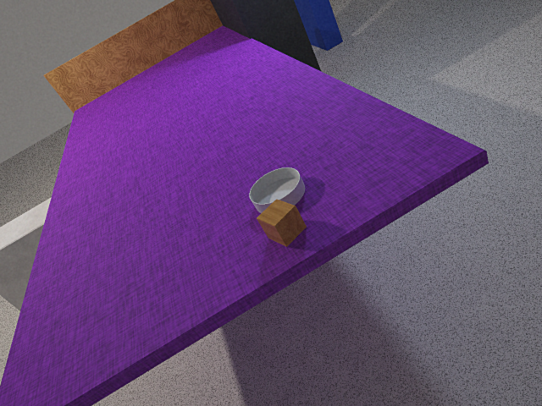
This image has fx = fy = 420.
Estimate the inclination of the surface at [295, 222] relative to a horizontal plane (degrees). 90
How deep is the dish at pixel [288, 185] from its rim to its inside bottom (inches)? 1.0
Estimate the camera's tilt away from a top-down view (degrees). 57
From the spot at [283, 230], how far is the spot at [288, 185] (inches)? 6.5
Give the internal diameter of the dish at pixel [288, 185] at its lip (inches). 4.1
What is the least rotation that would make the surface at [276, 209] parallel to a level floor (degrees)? 0
